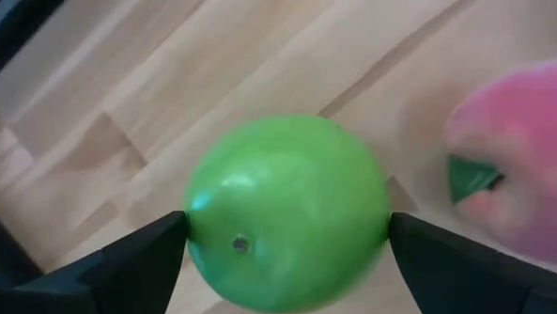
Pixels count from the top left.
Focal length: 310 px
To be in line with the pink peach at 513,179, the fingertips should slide 8 centimeters to the right.
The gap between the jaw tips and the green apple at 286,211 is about 2 centimeters.
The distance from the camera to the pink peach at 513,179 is 11 centimeters.
